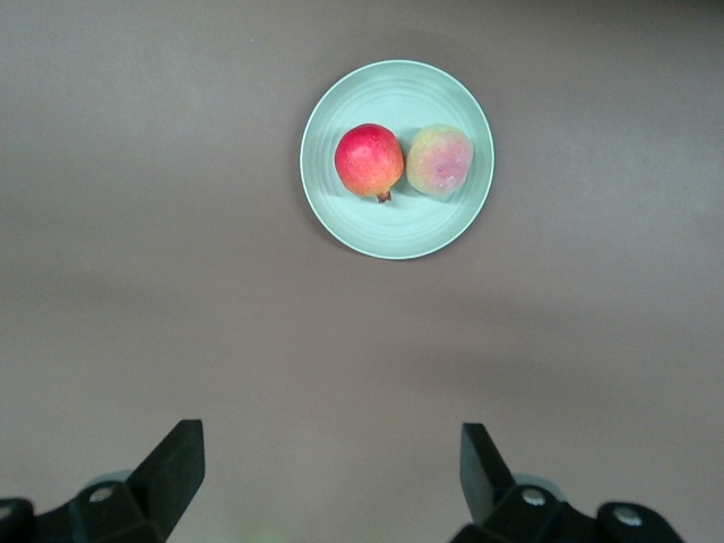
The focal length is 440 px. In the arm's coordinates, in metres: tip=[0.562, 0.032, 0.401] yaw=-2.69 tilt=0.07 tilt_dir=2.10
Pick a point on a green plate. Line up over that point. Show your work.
Green plate: at (401, 95)
Going straight down, the gripper lands at: (351, 262)
Error right in the picture ≈ 0.062 m
Error up in the picture ≈ 0.198 m
Picture right, in the arm's axes = (cos(yaw), sin(yaw)) = (cos(-2.69), sin(-2.69)) = (-0.900, -0.436)
Picture up, in the arm's axes = (-sin(yaw), cos(yaw)) = (0.436, -0.900)
Move = error right × picture right + error up × picture up = 0.062 × (-0.900, -0.436) + 0.198 × (0.436, -0.900) = (0.031, -0.205) m
New position = tip + move = (0.562, 0.032) + (0.031, -0.205) = (0.593, -0.173) m
Length of the move = √(0.031² + (-0.205)²) = 0.207 m
Lined up already (within 0.02 m)? 0.207 ≥ 0.02, so no
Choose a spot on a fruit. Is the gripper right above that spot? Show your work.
Fruit: at (368, 155)
Going straight down, the gripper lands at: (351, 262)
Error right in the picture ≈ 0.021 m
Error up in the picture ≈ 0.124 m
Picture right, in the arm's axes = (cos(yaw), sin(yaw)) = (cos(-2.69), sin(-2.69)) = (-0.900, -0.436)
Picture up, in the arm's axes = (-sin(yaw), cos(yaw)) = (0.436, -0.900)
Move = error right × picture right + error up × picture up = 0.021 × (-0.900, -0.436) + 0.124 × (0.436, -0.900) = (0.035, -0.121) m
New position = tip + move = (0.562, 0.032) + (0.035, -0.121) = (0.597, -0.089) m
Length of the move = √(0.035² + (-0.121)²) = 0.126 m
Lined up (within 0.02 m)? 0.126 ≥ 0.02, so no
